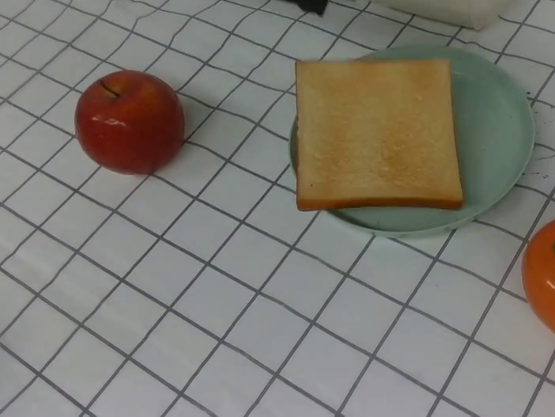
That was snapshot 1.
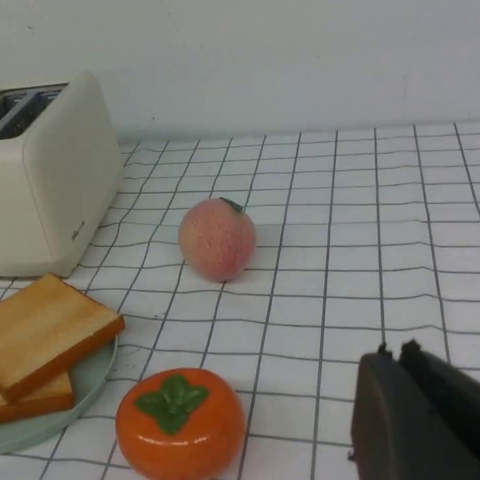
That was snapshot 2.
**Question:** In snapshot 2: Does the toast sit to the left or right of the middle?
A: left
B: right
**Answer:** A: left

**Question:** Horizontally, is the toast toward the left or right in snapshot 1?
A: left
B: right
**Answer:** B: right

